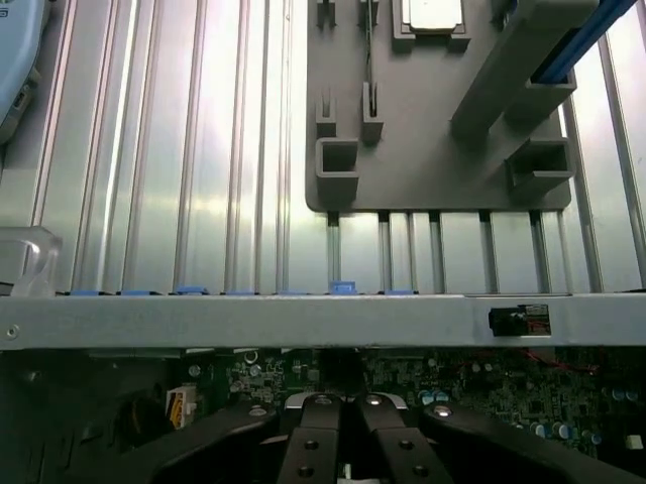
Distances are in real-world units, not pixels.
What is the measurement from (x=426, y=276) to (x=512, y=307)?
6.86 inches

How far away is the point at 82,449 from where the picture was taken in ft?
0.58

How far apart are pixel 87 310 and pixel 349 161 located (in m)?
0.21

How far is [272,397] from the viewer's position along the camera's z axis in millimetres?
266

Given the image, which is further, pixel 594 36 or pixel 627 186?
pixel 627 186

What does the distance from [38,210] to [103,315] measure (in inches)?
9.75

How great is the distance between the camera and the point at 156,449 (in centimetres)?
8.3

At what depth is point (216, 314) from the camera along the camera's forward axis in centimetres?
12.9

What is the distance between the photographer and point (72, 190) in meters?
0.32

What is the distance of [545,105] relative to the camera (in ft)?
1.00

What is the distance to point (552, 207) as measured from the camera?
309mm

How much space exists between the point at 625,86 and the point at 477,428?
1.241 ft

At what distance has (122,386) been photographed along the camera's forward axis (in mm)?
210

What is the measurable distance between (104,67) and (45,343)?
1.003 ft

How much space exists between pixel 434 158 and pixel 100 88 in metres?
0.29

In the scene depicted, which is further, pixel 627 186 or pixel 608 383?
pixel 627 186

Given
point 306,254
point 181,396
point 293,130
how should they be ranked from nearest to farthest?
point 181,396
point 306,254
point 293,130

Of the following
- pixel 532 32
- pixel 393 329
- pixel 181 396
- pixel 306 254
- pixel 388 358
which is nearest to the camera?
pixel 393 329

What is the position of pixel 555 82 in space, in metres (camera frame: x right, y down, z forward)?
(0.172, -0.122, 0.290)

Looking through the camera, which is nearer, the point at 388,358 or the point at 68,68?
the point at 388,358

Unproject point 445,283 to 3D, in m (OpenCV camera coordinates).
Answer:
(0.093, 0.028, 0.300)

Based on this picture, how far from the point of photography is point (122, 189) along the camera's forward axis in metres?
0.32

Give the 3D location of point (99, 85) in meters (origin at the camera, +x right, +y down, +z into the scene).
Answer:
(-0.193, -0.140, 0.341)
